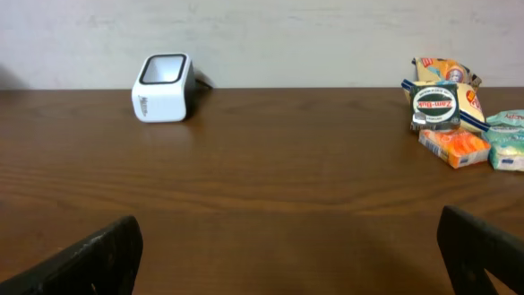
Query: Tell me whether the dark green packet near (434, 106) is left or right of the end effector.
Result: Looks like right.
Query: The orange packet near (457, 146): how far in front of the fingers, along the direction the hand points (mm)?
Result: Roughly 265 millimeters ahead of the tips.
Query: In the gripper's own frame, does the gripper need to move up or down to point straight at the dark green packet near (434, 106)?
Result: You'd move down.
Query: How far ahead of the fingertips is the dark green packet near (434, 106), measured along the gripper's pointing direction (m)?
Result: Roughly 0.322 meters ahead of the tips.
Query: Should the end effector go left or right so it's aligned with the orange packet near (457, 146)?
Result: The orange packet near (457, 146)? right.
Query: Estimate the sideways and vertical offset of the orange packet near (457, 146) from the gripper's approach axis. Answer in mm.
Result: You'd move 224 millimeters to the right and 102 millimeters down.
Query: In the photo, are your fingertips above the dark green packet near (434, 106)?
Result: No.
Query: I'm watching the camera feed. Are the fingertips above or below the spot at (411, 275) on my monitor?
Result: In the picture, the fingertips are above the spot at (411, 275).
